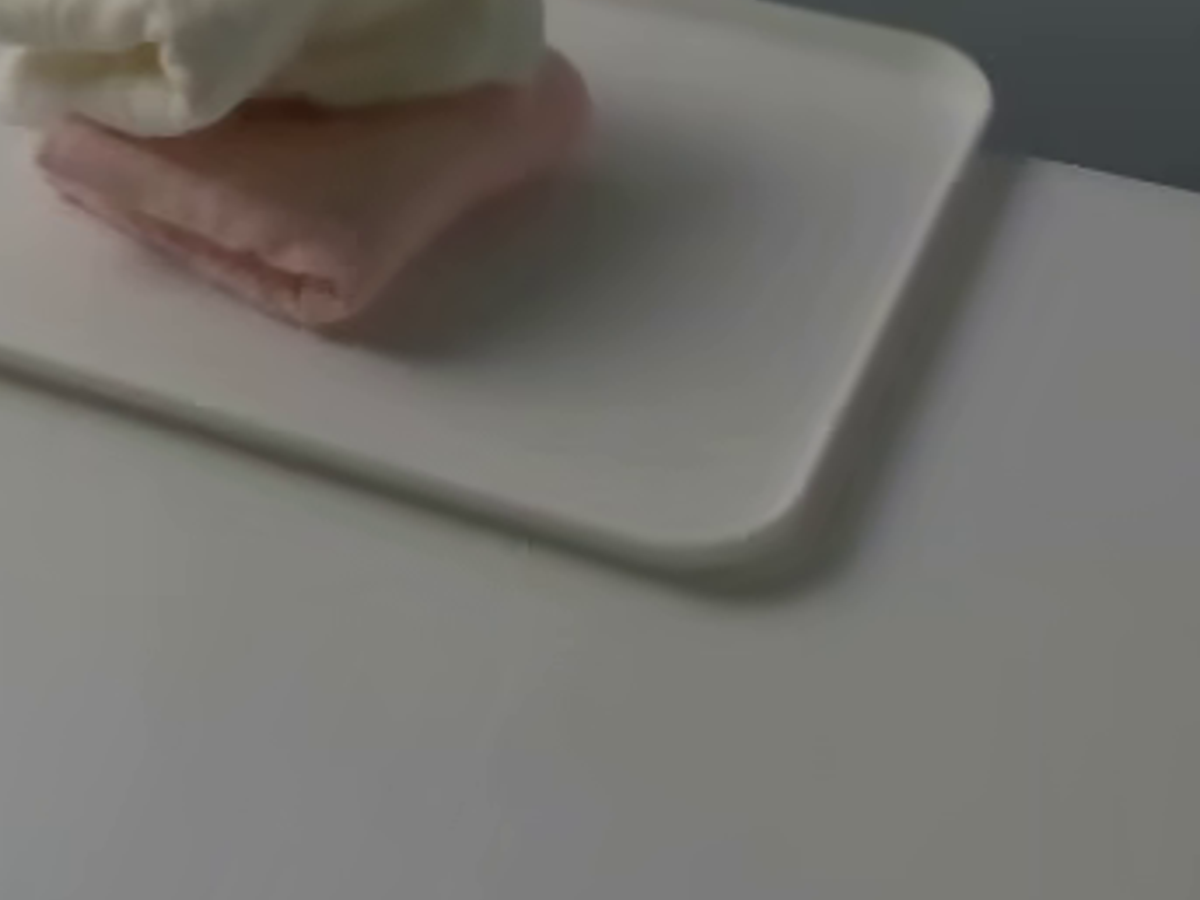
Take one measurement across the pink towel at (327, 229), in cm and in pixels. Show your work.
Real span ≈ 6.1 cm
Edges: (311, 112), (340, 323)
Apparent span = √((340 − 311)² + (323 − 112)²) = 213 px
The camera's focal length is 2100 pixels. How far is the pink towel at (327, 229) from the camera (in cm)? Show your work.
Depth = focal length × real span ÷ apparent span = 2100 × 6.1 ÷ 213 = 60.1 cm
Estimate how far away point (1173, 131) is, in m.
0.69
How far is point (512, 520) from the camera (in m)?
0.55
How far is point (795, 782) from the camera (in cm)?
49.5
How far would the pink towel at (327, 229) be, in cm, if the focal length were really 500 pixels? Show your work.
Depth = focal length × real span ÷ apparent span = 500 × 6.1 ÷ 213 = 14.3 cm
